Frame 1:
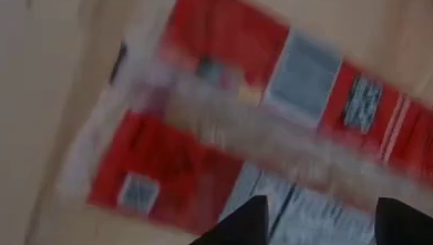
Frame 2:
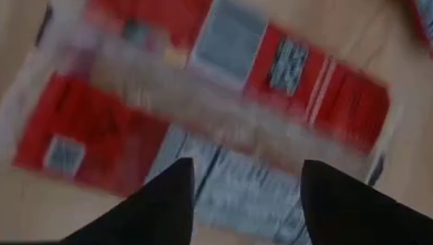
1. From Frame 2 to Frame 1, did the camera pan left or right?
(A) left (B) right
(A)
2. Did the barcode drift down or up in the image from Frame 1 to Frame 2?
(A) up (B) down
(A)
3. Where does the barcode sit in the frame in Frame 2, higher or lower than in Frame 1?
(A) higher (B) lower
(A)
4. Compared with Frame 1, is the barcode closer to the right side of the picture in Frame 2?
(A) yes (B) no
(B)
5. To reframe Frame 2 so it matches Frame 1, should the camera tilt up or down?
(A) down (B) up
(B)
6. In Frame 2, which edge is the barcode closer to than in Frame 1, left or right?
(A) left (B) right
(A)
